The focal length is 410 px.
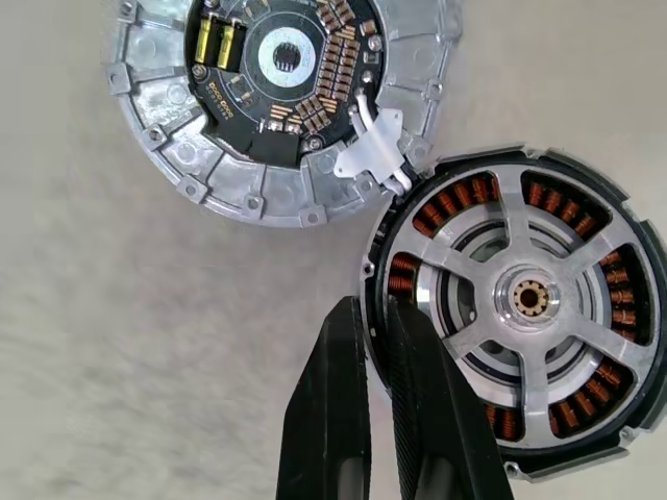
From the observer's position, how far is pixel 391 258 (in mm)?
98

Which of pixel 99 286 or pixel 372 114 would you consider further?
pixel 99 286

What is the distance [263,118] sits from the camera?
0.113m

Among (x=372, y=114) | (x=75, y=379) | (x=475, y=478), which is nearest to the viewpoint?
(x=475, y=478)

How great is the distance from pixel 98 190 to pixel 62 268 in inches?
1.16

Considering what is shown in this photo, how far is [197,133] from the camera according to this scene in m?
0.109

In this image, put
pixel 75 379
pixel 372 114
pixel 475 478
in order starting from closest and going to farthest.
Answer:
pixel 475 478 → pixel 372 114 → pixel 75 379

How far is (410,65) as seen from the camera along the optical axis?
4.13 inches

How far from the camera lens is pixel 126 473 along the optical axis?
0.146m

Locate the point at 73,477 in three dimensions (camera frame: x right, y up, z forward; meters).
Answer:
(-0.089, -0.080, 0.140)

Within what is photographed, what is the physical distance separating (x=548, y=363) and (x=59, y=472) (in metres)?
0.159

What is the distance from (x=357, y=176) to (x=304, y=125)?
2.5 centimetres

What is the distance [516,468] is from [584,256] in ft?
0.165

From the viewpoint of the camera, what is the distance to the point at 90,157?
0.458 ft

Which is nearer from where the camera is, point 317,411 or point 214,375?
point 317,411

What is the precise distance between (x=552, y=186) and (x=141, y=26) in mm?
111

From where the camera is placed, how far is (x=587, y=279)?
0.314 feet

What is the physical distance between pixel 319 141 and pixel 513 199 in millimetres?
55

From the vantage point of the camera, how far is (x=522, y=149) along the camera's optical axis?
0.099m

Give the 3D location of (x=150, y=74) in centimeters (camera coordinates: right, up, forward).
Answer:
(-4.7, 4.6, 10.7)

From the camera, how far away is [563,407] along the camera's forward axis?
3.72 inches

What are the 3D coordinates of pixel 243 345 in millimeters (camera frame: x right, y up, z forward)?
(-33, -38, 159)

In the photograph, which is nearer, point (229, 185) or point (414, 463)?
point (414, 463)
